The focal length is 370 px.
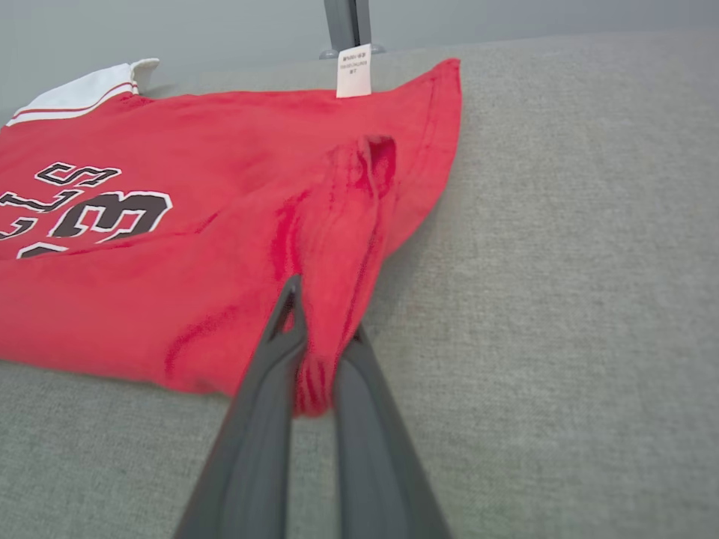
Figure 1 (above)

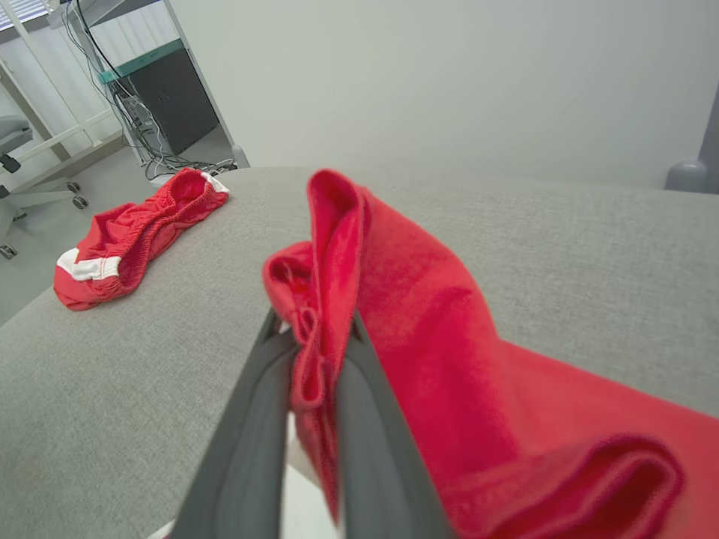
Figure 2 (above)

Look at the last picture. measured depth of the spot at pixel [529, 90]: 52.6cm
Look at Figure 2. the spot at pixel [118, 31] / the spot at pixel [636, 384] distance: 335.6cm
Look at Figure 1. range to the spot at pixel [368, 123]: 22.0cm
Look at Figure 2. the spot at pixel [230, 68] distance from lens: 82.6cm
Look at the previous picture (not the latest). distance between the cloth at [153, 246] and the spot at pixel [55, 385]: 7.9cm
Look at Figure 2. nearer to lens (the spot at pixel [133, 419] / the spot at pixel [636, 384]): the spot at pixel [636, 384]
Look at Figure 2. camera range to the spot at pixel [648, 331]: 18.5cm
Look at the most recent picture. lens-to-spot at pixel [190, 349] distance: 24.6cm
